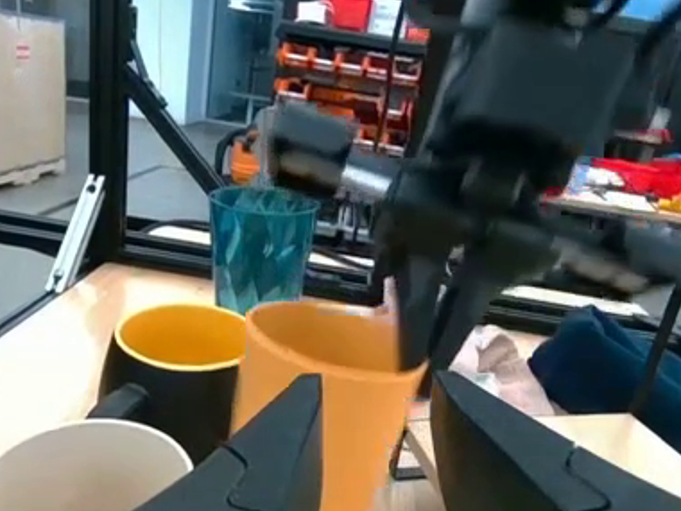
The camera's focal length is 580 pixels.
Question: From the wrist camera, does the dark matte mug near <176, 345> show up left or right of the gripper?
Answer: Looks like left.

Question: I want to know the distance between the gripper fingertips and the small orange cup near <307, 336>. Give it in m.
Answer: It measures 0.150 meters.

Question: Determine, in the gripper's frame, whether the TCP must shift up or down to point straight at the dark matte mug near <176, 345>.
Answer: In the gripper's own frame, pointing straight at the dark matte mug near <176, 345> requires the gripper to move down.

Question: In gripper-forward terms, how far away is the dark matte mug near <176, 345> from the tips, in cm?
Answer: The dark matte mug near <176, 345> is 24.4 centimeters ahead.

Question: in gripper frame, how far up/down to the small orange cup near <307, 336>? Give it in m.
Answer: The up/down offset of the small orange cup near <307, 336> from the tool axis, in the gripper frame, is 0.051 meters down.

